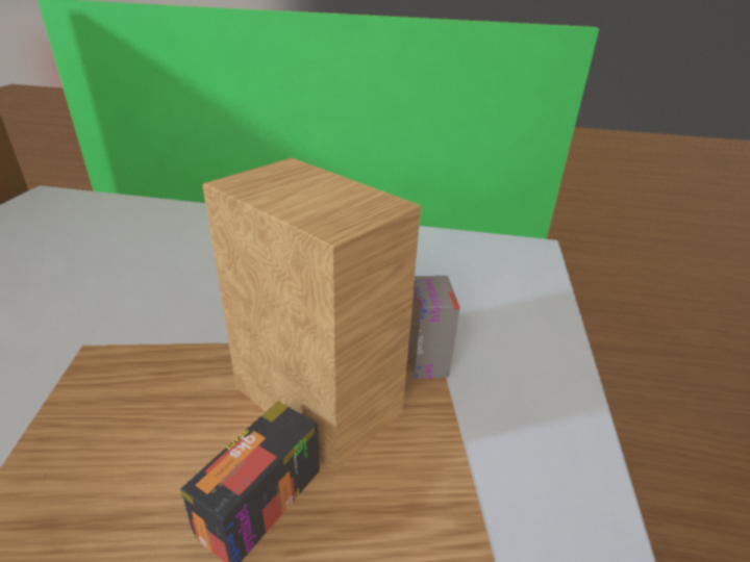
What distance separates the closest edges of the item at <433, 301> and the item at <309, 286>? 0.033 metres.
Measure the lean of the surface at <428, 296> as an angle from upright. 90°.
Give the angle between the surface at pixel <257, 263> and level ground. 90°.
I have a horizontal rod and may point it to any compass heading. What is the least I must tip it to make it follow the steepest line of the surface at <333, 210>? 0°.
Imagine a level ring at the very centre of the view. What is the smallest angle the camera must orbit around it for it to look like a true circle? 57°.
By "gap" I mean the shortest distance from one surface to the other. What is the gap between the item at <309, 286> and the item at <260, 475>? 0.007 metres.
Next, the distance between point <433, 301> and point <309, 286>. 0.130 metres.
